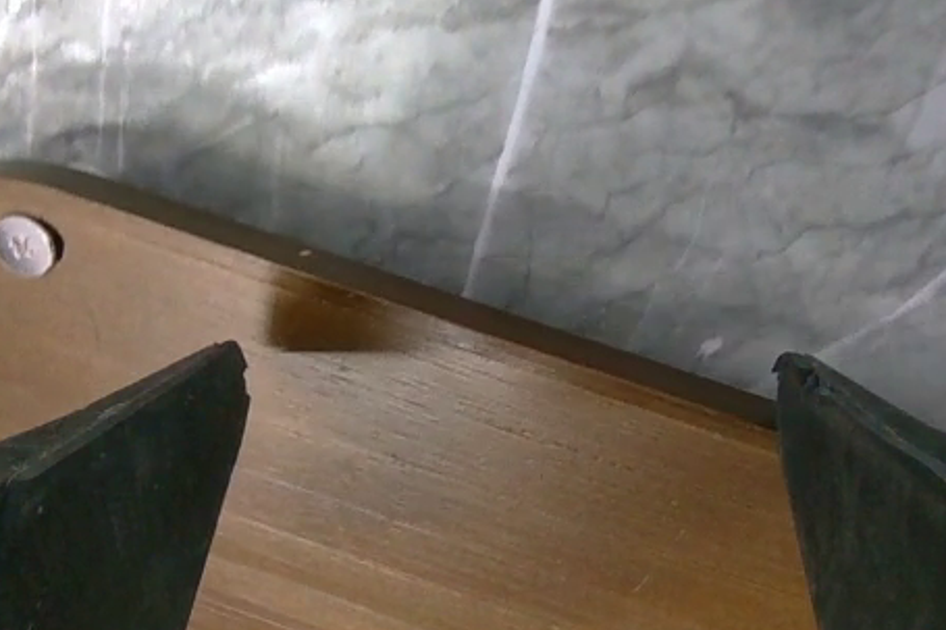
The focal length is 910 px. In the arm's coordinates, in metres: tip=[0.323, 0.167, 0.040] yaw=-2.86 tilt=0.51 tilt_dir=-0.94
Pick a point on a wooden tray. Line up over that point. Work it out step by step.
Wooden tray: pixel (506, 574)
Spot straight below the gripper: (513, 345)
Offset right in the picture ≈ -0.002 m
Offset up in the picture ≈ -0.050 m
Picture right, in the arm's axes = (cos(yaw), sin(yaw)) = (cos(-2.86), sin(-2.86)) = (-0.961, -0.278)
Picture up, in the arm's axes = (-sin(yaw), cos(yaw)) = (0.278, -0.961)
Move = offset right × picture right + offset up × picture up = -0.002 × (-0.961, -0.278) + (-0.050) × (0.278, -0.961) = (-0.012, 0.049) m
New position = tip + move = (0.323, 0.167) + (-0.012, 0.049) = (0.311, 0.216) m
Distance to move = √((-0.012)² + 0.049²) = 0.050 m
Lined up before the move (within 0.02 m)? 0.050 ≥ 0.02, so no
